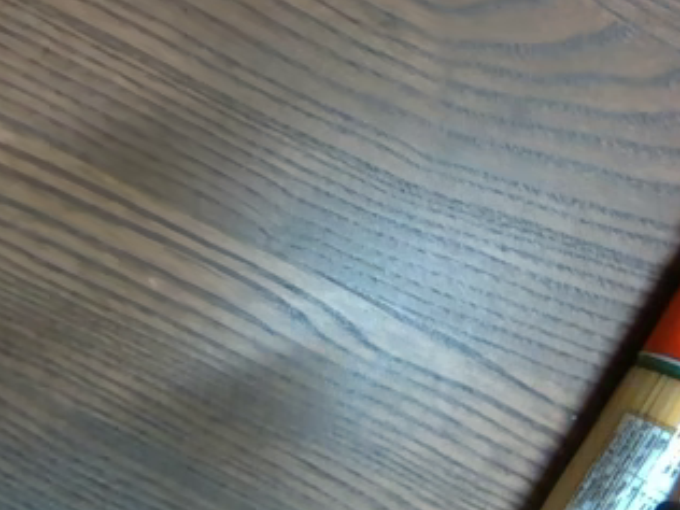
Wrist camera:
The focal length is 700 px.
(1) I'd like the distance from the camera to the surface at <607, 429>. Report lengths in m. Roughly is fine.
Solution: 0.22 m.
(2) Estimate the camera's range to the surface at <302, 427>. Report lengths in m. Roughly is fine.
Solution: Somewhere near 0.22 m.
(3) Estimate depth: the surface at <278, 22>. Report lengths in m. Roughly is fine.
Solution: I'd say 0.23 m.
